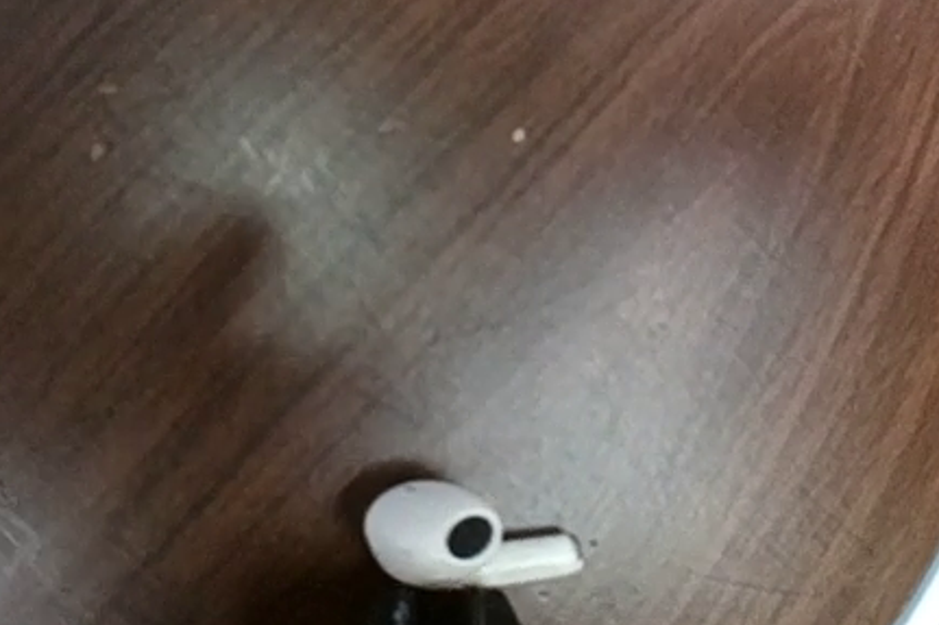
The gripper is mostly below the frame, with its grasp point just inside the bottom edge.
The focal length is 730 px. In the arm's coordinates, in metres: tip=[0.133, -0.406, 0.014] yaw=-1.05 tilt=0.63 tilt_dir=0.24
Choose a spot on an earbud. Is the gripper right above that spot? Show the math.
Earbud: at (432, 534)
Spot straight below the gripper: (438, 612)
Error right in the image ≈ -0.001 m
Error up in the image ≈ 0.014 m
Image right, in the arm's axes = (cos(yaw), sin(yaw)) = (cos(-1.05), sin(-1.05)) = (0.498, -0.867)
Image up, in the arm's axes = (-sin(yaw), cos(yaw)) = (0.867, 0.498)
Move = error right · image right + error up · image up = -0.001 · (0.498, -0.867) + 0.014 · (0.867, 0.498) = (0.012, 0.008) m
Target = tip + move = (0.133, -0.406) + (0.012, 0.008) = (0.145, -0.398) m
Length of the move = √(0.012² + 0.008²) = 0.014 m
Lined up (within 0.02 m)? 0.014 < 0.02, so yes
